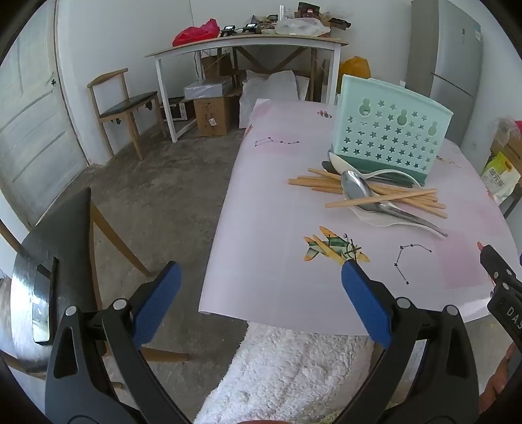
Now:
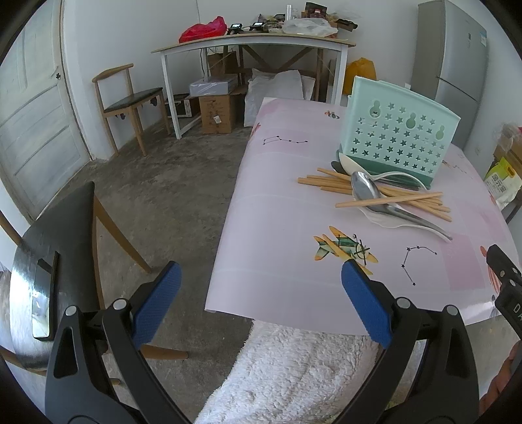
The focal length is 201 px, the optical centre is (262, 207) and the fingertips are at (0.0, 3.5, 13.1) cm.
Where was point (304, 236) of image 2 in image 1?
[295, 237]
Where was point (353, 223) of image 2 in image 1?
[343, 223]
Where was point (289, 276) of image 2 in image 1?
[280, 277]
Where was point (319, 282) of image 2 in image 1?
[310, 283]
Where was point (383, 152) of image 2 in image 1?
[375, 150]
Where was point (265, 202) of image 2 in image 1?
[255, 204]
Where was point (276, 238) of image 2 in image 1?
[266, 240]
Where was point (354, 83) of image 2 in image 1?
[343, 82]
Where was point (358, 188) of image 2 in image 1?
[349, 187]
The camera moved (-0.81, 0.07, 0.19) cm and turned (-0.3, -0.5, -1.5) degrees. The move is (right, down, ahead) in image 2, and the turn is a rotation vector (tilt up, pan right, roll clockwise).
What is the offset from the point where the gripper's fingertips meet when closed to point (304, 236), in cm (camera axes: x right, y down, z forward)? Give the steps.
Same point in image 1: (295, 237)
Lens distortion: small
With the camera's turn undone = (295, 237) rotated by (0.3, 0.5, 1.5) degrees = (296, 237)
Disparity in x = 296 − 304 = -8 px, too small to triangulate
Depth ≈ 17.8 cm
Right of the camera ≈ 3.9 cm
Down from the camera ≈ 2.7 cm
Offset = (right, down, depth) − fingertips = (3.9, 2.7, 17.8) − (0.0, 3.5, 13.1) = (3.9, -0.8, 4.7) cm
Is that point where the fingertips would close? no
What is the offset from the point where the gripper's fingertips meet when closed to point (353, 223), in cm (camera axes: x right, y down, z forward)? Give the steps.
Same point in image 1: (343, 223)
Lens distortion: small
With the camera's turn undone = (343, 223) rotated by (0.3, 0.5, 1.5) degrees = (345, 224)
Disparity in x = 345 − 353 = -8 px, too small to triangulate
Depth ≈ 18.8 cm
Right of the camera ≈ 9.2 cm
Down from the camera ≈ 1.6 cm
Offset = (right, down, depth) − fingertips = (9.2, 1.6, 18.8) − (0.0, 3.5, 13.1) = (9.2, -1.9, 5.7) cm
Is that point where the fingertips would close? no
